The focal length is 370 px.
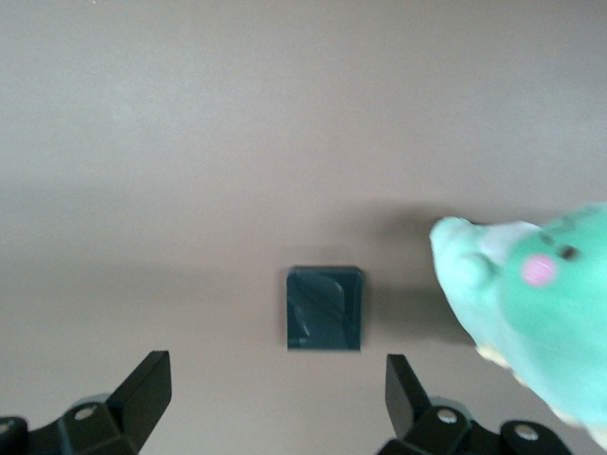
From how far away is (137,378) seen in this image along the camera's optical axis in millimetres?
126

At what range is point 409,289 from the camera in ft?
1.16

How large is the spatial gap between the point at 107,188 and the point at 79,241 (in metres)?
0.06

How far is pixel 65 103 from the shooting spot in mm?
334

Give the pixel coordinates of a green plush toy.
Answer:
(531, 302)

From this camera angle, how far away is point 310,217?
34.4 centimetres

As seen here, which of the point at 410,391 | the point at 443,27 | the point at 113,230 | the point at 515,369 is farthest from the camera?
the point at 113,230

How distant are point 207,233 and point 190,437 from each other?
22.9 cm

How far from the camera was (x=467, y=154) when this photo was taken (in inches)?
12.82

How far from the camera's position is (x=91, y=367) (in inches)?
15.16

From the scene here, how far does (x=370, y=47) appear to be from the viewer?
0.31 metres

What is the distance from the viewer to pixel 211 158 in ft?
1.11

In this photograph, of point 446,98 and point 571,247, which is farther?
point 446,98

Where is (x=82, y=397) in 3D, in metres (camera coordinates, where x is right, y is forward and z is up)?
(-0.241, 0.393, -0.183)

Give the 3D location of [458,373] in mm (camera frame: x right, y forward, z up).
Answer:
(154, 367, -146)

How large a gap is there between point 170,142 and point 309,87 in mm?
136

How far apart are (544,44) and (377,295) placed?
26.1cm

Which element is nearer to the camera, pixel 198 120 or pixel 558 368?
pixel 558 368
